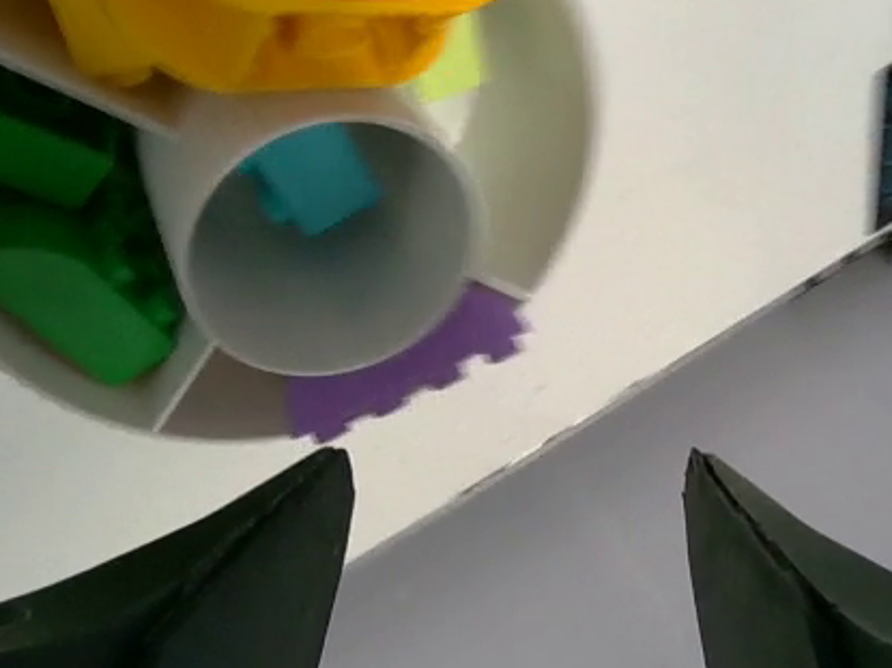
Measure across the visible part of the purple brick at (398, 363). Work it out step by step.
True size: about 6.3 cm
Endpoints: (287, 415), (519, 307)
Size in the image = sqrt((519 - 287)^2 + (415 - 307)^2) = 256 px
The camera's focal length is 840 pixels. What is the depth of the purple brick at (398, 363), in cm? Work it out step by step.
Distance = focal length * true size / size in the image = 840 * 6.3 / 256 = 20.7 cm
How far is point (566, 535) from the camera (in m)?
0.479
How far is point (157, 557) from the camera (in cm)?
8.9
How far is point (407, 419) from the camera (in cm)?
39.4
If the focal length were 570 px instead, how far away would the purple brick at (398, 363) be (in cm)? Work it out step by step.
Distance = focal length * true size / size in the image = 570 * 6.3 / 256 = 14.0 cm
